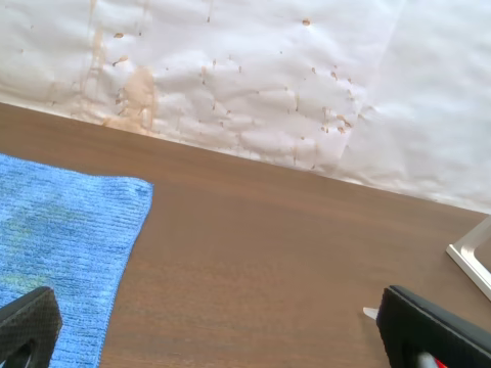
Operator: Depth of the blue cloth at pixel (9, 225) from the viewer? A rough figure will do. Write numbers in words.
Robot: thirty-three centimetres
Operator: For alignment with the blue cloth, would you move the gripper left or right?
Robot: left
